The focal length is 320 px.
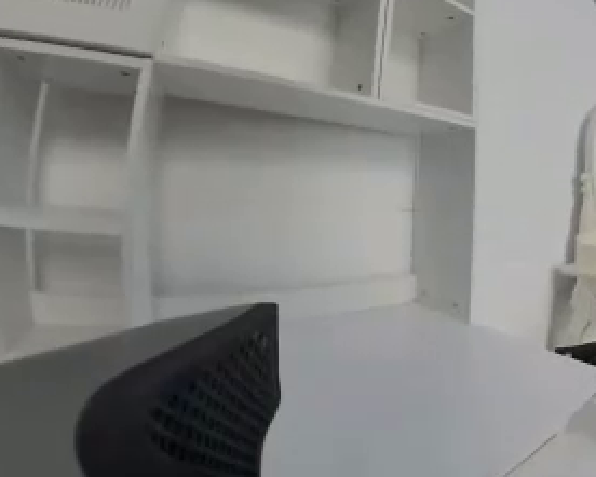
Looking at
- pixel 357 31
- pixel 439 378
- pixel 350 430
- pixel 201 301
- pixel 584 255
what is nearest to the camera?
pixel 350 430

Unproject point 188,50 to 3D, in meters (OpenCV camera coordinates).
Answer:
(-0.274, -0.397, 0.702)

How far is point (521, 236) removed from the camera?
106.1 centimetres

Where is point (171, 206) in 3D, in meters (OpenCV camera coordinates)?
(-0.289, -0.065, 0.798)

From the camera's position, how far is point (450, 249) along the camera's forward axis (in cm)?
81.5

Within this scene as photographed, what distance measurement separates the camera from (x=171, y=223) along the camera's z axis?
0.803 meters

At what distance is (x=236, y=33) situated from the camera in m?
0.718

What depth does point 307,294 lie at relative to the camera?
0.873m

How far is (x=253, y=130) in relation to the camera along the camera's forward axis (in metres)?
0.809

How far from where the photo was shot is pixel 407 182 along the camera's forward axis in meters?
0.941

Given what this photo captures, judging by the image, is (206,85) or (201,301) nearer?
(206,85)

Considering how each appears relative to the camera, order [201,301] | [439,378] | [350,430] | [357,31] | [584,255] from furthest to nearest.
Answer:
1. [584,255]
2. [201,301]
3. [357,31]
4. [439,378]
5. [350,430]

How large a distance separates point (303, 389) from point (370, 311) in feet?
1.271

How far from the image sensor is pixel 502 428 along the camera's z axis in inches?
15.39

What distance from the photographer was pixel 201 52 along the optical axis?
71.0 centimetres

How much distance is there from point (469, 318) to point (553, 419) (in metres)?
0.409

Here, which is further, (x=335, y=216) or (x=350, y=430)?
(x=335, y=216)

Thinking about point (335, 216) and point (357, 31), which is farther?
point (335, 216)

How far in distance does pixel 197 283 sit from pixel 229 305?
91 millimetres

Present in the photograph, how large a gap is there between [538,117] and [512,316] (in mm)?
843

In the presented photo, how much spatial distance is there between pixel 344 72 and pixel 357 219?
15.75 inches

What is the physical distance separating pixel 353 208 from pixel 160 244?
48.1cm

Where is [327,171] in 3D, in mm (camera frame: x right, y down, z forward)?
(71, -174, 872)
